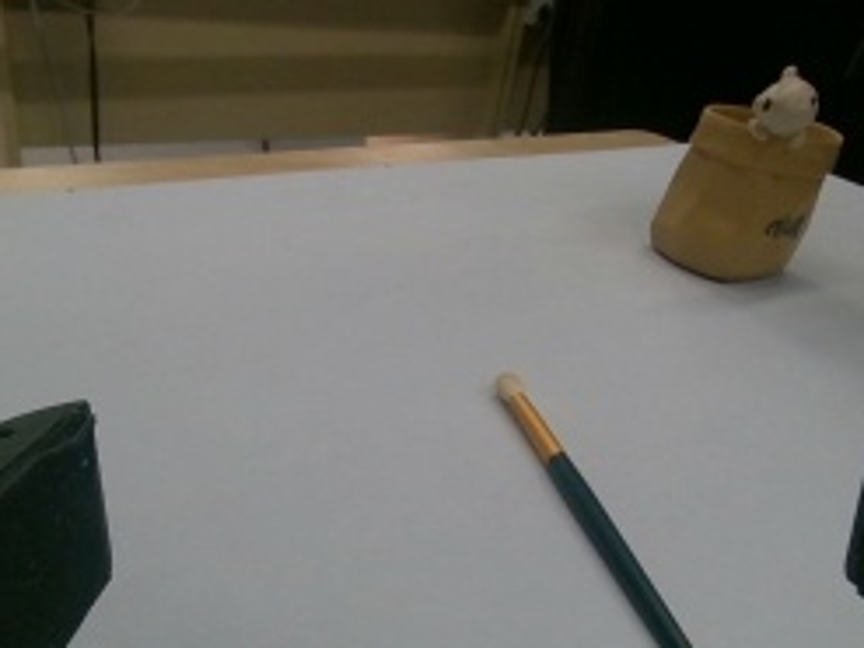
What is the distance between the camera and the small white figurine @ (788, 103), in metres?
approximately 0.353 m

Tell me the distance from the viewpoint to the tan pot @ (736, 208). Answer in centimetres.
approximately 38.7 cm

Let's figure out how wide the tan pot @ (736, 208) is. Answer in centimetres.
approximately 7.1 cm

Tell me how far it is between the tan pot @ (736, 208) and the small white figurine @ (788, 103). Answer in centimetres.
approximately 5.3 cm

